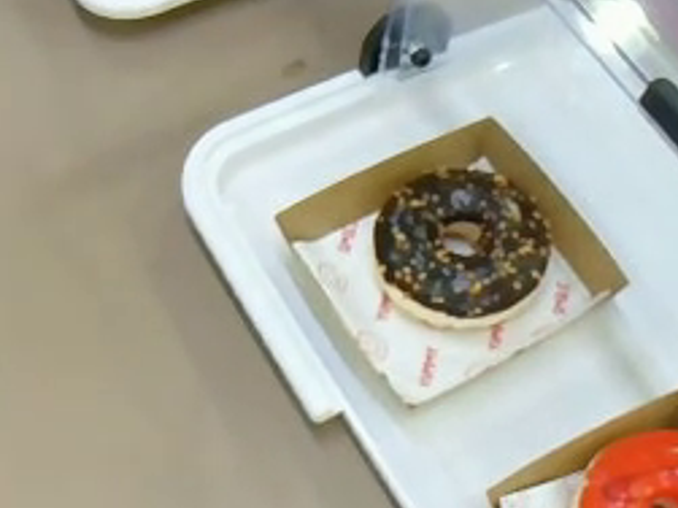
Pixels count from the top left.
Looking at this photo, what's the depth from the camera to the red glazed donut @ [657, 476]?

45.6 cm.

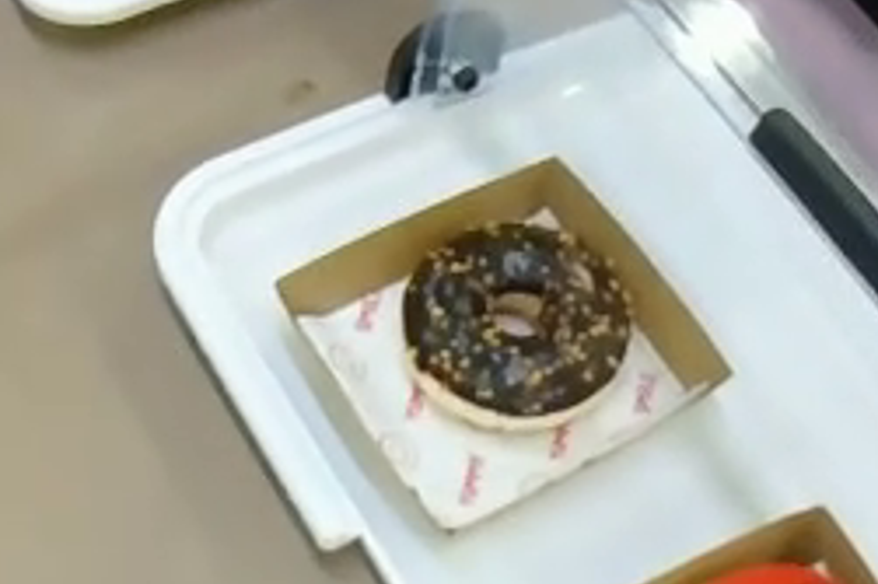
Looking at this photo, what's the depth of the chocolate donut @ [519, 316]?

51.1 cm.

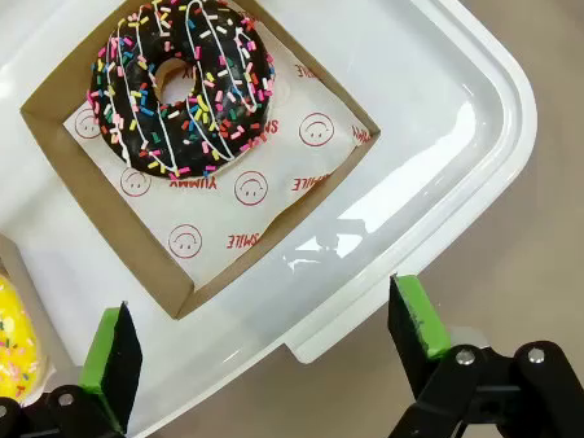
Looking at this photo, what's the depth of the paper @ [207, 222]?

24.5 cm.

